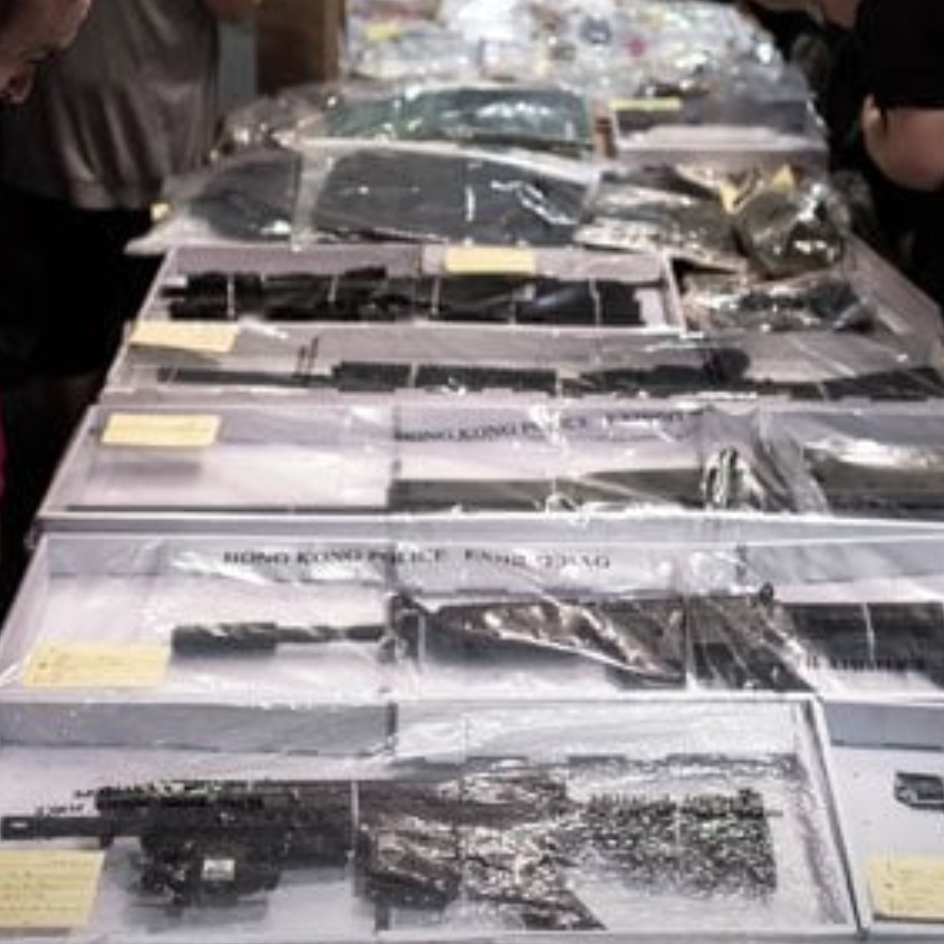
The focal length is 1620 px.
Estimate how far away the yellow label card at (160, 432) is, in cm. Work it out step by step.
Edges: (101, 430), (219, 432)
Physical size ≈ 13.8 cm
Size in the image = √((219 − 101)² + (432 − 430)²) = 118 px
Depth = focal length × physical size / size in the image = 1620 × 13.8 / 118 = 189.5 cm
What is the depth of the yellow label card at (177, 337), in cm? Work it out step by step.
Edges: (129, 335), (237, 339)
Physical size ≈ 14.5 cm
Size in the image = √((237 − 129)² + (339 − 335)²) = 108 px
Depth = focal length × physical size / size in the image = 1620 × 14.5 / 108 = 217.5 cm
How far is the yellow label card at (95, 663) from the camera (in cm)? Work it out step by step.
Edges: (21, 666), (168, 666)
Physical size ≈ 13.8 cm
Size in the image = 168 − 21 = 147 px
Depth = focal length × physical size / size in the image = 1620 × 13.8 / 147 = 152.1 cm
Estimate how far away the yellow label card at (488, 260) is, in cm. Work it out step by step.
Edges: (441, 259), (536, 261)
Physical size ≈ 13.9 cm
Size in the image = √((536 − 441)² + (261 − 259)²) = 95 px
Depth = focal length × physical size / size in the image = 1620 × 13.9 / 95 = 237.0 cm
